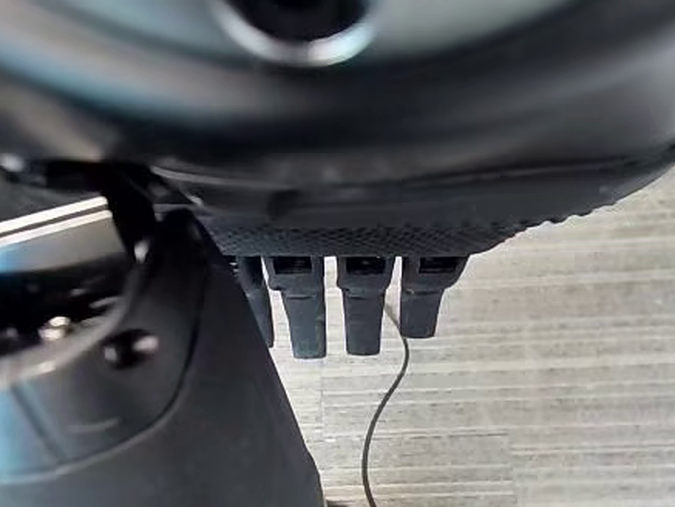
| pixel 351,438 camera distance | 65.6 cm |
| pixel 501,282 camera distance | 69.7 cm |
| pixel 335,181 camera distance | 6.6 cm |
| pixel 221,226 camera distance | 7.6 cm |
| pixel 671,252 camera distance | 69.2 cm |
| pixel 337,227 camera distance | 8.2 cm |
